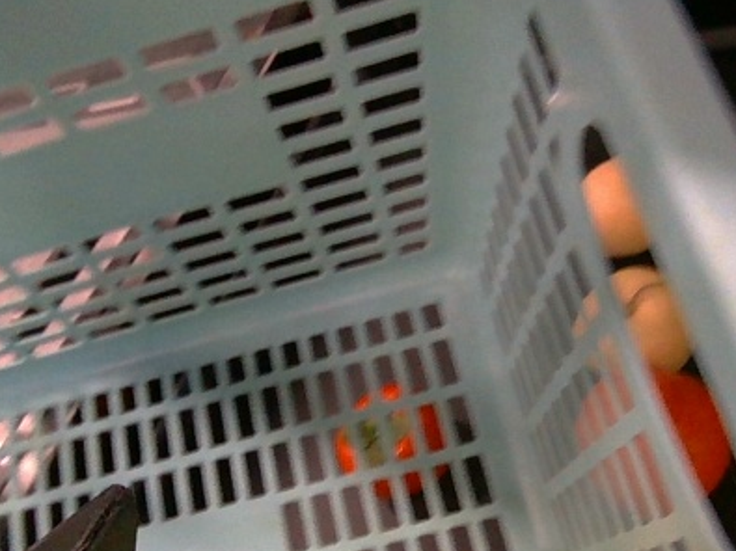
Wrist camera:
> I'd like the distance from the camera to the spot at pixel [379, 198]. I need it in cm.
approx. 31.1 cm
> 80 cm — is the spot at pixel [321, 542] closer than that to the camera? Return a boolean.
true
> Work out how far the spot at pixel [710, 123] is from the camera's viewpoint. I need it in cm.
approx. 15.2 cm
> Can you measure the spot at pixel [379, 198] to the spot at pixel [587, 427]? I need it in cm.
approx. 12.7 cm
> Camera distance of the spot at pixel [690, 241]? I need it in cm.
approx. 14.5 cm
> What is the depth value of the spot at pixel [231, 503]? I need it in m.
approx. 0.351 m
